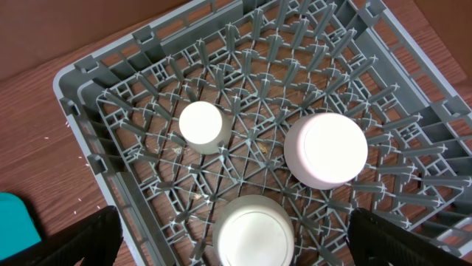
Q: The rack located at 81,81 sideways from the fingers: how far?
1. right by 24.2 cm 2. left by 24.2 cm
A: 2.
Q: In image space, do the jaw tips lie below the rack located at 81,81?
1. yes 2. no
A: 1.
